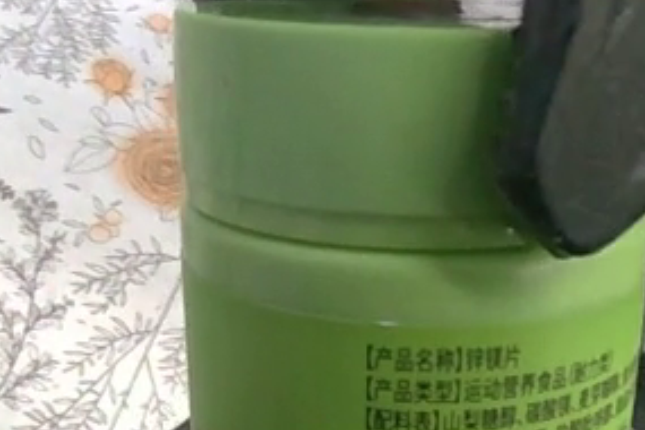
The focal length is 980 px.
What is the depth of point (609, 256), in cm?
9.1
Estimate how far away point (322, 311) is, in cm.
8.5
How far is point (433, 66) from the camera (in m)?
0.079
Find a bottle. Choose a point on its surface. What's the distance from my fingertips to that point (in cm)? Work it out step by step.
Where the fingertips would meet: at (406, 429), depth ~ 14.9 cm
Bottle: at (413, 351), depth ~ 8.5 cm
Ahead = object depth - fingertip depth = 8.5 - 14.9 = -6.4 cm
Right of the fingertips ~ 0.1 cm
Down from the fingertips ~ -1.5 cm
Total distance = sqrt(ahead**2 + right**2 + down**2) = sqrt((-6.4)**2 + 0.1**2 + (-1.5)**2) = 6.6 cm
